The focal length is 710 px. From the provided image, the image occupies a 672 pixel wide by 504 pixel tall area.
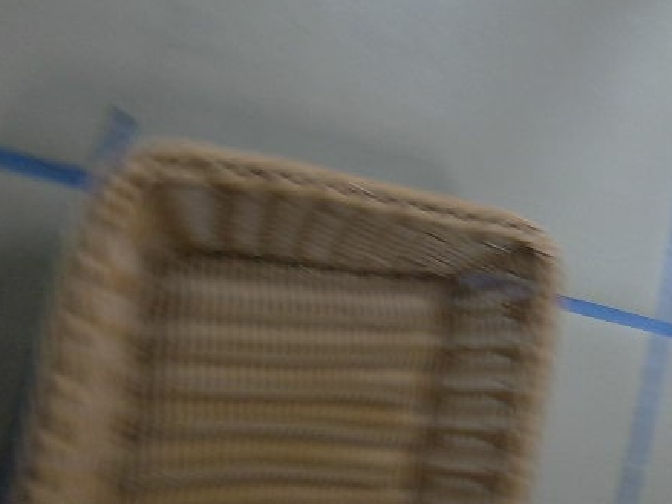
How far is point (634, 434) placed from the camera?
1.642 feet

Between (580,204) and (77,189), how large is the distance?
0.32 meters

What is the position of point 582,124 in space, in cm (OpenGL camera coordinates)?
(16.8, 8.7, -47.9)

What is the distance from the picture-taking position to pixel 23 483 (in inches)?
11.07

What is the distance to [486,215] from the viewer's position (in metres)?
0.36

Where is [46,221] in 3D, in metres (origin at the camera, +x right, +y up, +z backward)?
(-0.130, 0.014, -0.333)

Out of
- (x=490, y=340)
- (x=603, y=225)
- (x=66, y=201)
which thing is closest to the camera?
(x=66, y=201)

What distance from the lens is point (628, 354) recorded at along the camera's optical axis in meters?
0.50

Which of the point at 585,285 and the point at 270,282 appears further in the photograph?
the point at 585,285

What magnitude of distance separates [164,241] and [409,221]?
117 mm

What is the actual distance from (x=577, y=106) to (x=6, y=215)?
354mm

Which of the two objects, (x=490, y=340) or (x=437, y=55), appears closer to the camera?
(x=490, y=340)

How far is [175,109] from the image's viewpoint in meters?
0.36

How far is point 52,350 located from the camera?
280 millimetres

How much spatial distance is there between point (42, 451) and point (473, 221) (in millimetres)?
219

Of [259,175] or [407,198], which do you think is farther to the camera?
[407,198]

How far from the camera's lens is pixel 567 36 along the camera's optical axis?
47.2 centimetres

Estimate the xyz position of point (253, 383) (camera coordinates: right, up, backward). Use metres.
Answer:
(-0.042, -0.068, -0.368)

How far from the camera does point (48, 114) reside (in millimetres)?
336

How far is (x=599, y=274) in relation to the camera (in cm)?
48.6

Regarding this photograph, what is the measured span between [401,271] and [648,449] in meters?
0.25

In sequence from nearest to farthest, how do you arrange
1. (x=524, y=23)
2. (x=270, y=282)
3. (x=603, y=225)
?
(x=270, y=282) < (x=524, y=23) < (x=603, y=225)

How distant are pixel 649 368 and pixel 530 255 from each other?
19.5 centimetres
